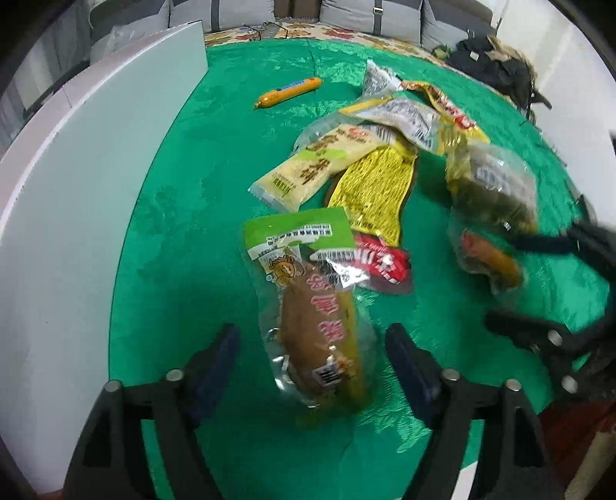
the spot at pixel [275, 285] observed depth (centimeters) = 12.4
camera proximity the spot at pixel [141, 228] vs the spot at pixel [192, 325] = spot at pixel [192, 325]
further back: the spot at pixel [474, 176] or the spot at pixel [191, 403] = spot at pixel [474, 176]
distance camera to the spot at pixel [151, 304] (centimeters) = 12.4
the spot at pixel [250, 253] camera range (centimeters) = 13.3
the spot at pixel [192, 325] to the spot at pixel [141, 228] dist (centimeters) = 8.9
